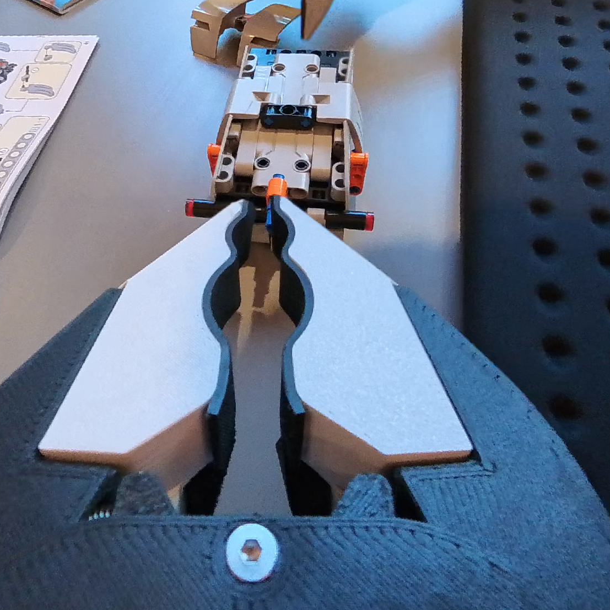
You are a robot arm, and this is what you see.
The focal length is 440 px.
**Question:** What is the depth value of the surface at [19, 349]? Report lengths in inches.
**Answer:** 7.1 inches

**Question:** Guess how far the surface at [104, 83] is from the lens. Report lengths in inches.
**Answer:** 10.1 inches

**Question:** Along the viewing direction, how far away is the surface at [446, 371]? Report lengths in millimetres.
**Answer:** 81 millimetres

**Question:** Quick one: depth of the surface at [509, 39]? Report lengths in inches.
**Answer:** 9.8 inches

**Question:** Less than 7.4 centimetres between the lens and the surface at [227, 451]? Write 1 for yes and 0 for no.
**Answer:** 0

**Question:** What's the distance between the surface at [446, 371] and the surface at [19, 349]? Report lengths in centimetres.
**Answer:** 17.6 centimetres

